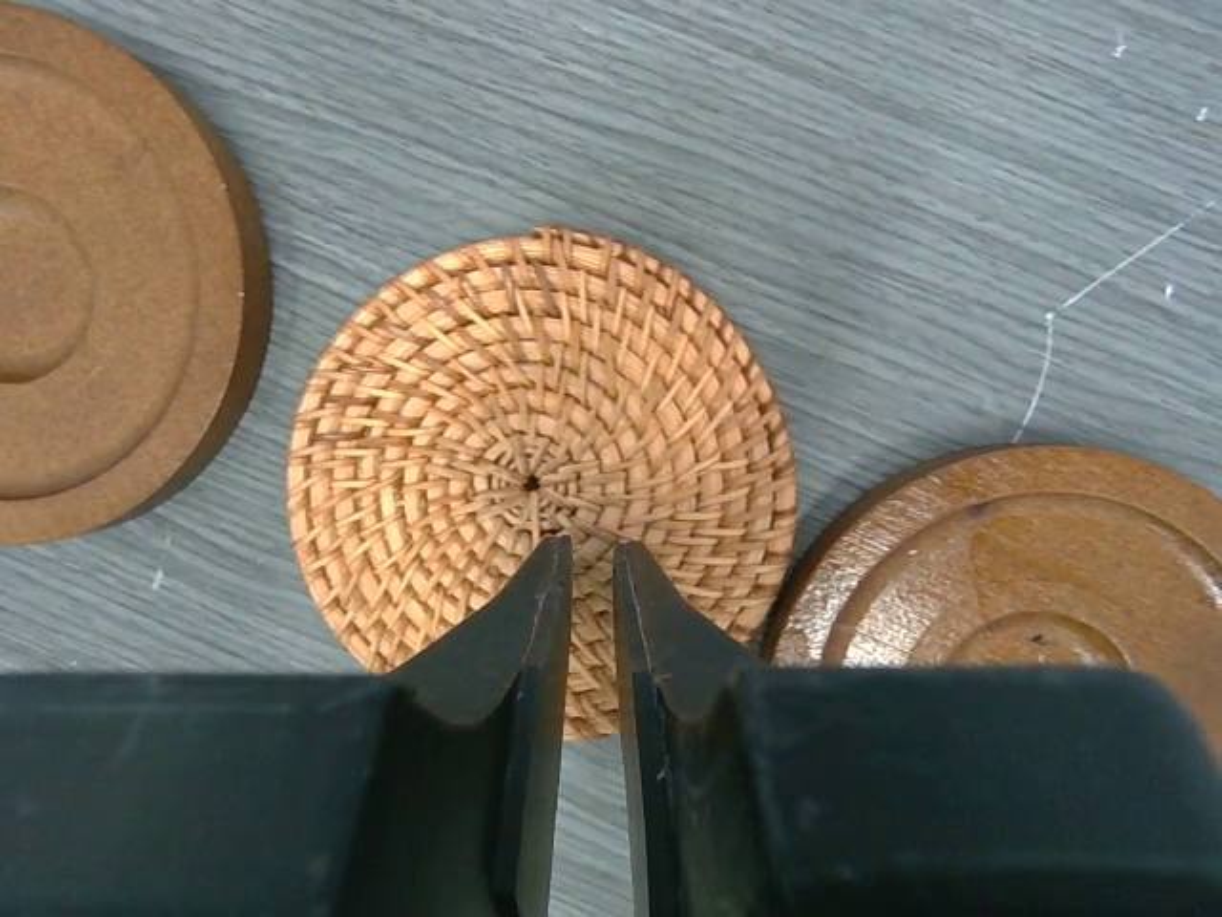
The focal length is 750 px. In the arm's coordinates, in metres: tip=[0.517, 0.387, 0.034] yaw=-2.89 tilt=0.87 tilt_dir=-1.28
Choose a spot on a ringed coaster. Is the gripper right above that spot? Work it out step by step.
Ringed coaster: at (96, 268)
Spot straight below the gripper: (591, 553)
Gap right in the picture ≈ -0.102 m
Gap up in the picture ≈ 0.058 m
Picture right, in the arm's axes = (cos(yaw), sin(yaw)) = (cos(-2.89), sin(-2.89)) = (-0.969, -0.249)
Picture up, in the arm's axes = (-sin(yaw), cos(yaw)) = (0.249, -0.969)
Move = gap right · picture right + gap up · picture up = -0.102 · (-0.969, -0.249) + 0.058 · (0.249, -0.969) = (0.113, -0.031) m
Goal = tip + move = (0.517, 0.387) + (0.113, -0.031) = (0.630, 0.356) m
Distance to move = √(0.113² + (-0.031)²) = 0.117 m
Lined up (within 0.02 m)? 0.117 ≥ 0.02, so no
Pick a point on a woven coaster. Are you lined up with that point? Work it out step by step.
Woven coaster: at (539, 449)
Spot straight below the gripper: (591, 553)
Gap right in the picture ≈ -0.010 m
Gap up in the picture ≈ 0.021 m
Picture right, in the arm's axes = (cos(yaw), sin(yaw)) = (cos(-2.89), sin(-2.89)) = (-0.969, -0.249)
Picture up, in the arm's axes = (-sin(yaw), cos(yaw)) = (0.249, -0.969)
Move = gap right · picture right + gap up · picture up = -0.010 · (-0.969, -0.249) + 0.021 · (0.249, -0.969) = (0.015, -0.018) m
Goal = tip + move = (0.517, 0.387) + (0.015, -0.018) = (0.532, 0.369) m
Distance to move = √(0.015² + (-0.018)²) = 0.023 m
Lined up (within 0.02 m)? 0.023 ≥ 0.02, so no
